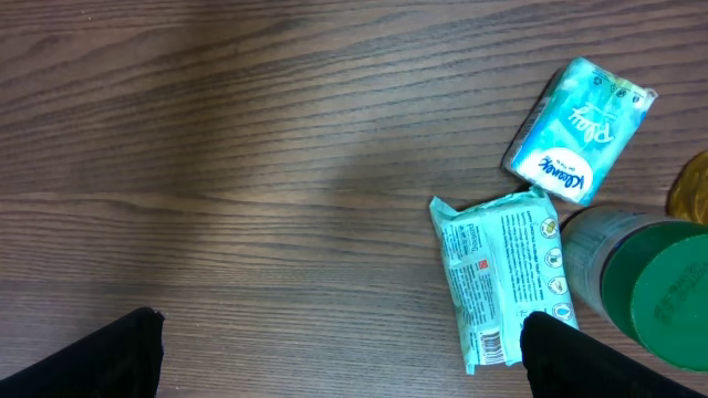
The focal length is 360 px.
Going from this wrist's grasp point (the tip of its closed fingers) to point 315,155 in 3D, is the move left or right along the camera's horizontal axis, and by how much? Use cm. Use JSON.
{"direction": "left", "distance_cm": 2.5}

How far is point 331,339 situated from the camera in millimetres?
271

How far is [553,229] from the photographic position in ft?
0.703

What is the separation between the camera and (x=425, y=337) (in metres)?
0.262

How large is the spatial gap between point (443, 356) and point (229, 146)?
219 millimetres

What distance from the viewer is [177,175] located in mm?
269

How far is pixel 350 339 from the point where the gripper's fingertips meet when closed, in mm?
189

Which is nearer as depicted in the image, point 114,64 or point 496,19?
point 496,19

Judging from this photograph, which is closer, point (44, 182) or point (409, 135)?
point (409, 135)

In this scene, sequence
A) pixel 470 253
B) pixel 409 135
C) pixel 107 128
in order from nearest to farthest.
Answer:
pixel 470 253 → pixel 409 135 → pixel 107 128

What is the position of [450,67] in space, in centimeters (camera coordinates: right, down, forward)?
(6.6, -8.6, 23.7)

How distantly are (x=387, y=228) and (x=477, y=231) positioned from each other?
0.205ft

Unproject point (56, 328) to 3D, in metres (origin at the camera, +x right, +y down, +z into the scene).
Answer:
(-0.247, 0.111, 0.298)

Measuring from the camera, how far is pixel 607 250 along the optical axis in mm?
186

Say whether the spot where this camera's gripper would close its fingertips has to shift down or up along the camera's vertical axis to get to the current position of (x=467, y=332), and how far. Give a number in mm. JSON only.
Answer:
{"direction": "down", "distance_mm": 54}

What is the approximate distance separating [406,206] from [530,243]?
0.267 feet

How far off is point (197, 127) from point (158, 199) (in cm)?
6.4

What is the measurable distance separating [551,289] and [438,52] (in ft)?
0.552

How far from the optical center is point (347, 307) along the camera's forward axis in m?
0.266

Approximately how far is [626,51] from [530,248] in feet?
0.457

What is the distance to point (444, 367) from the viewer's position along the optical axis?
0.263 metres

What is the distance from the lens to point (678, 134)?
22.6 centimetres

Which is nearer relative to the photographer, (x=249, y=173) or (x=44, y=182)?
(x=249, y=173)

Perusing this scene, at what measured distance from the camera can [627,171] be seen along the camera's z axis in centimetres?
23.2

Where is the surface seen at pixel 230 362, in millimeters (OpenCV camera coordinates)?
(-95, 131, 283)

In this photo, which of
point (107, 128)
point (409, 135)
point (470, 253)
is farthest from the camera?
point (107, 128)

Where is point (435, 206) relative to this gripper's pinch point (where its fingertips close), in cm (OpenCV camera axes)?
(5.5, -2.9, 13.7)
